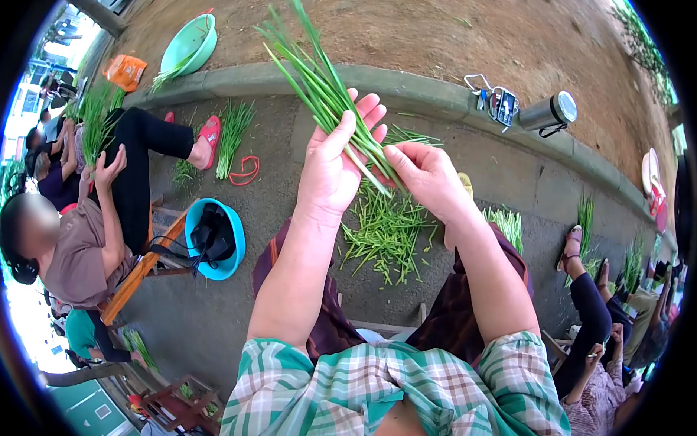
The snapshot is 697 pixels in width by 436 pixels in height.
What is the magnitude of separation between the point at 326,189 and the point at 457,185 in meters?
0.150

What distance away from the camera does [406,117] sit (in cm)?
73.8

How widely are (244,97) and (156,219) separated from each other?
0.848 meters

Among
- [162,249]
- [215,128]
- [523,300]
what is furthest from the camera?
[215,128]

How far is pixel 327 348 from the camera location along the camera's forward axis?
37.3cm

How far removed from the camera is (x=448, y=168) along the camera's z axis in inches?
9.66

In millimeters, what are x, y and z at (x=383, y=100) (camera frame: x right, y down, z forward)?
(116, -378, 665)

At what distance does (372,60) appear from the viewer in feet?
2.138

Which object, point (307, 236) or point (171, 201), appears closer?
point (307, 236)

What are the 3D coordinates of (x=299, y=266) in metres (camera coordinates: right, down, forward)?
(-0.060, 0.060, 0.272)

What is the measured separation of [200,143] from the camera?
29.99 inches

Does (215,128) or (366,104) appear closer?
(366,104)

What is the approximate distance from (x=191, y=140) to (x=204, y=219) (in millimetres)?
327

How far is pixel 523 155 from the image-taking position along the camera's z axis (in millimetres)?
697

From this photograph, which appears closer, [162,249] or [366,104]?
[366,104]

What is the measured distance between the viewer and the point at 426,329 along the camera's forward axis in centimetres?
41.5

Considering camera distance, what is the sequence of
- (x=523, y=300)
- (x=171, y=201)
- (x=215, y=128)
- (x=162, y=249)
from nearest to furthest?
(x=523, y=300) → (x=162, y=249) → (x=215, y=128) → (x=171, y=201)

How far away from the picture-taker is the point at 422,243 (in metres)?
0.768

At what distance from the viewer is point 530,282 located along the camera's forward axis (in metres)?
0.280

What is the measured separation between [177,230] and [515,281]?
1065 mm

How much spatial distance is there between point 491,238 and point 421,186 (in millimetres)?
107

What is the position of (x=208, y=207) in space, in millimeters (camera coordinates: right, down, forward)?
(-548, -36, 777)

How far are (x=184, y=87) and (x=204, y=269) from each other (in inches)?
32.58
